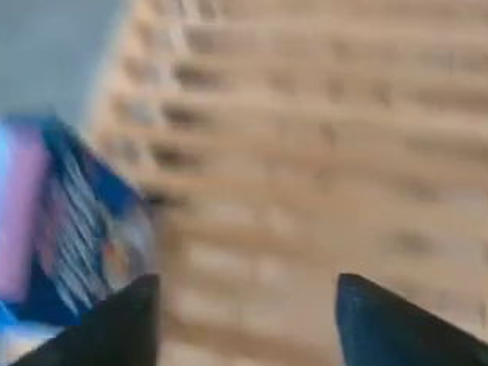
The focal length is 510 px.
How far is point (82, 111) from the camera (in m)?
1.522
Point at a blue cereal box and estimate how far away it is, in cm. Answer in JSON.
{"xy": [41, 240], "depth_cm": 16.7}
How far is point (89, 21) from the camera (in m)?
1.630
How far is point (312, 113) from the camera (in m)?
0.289
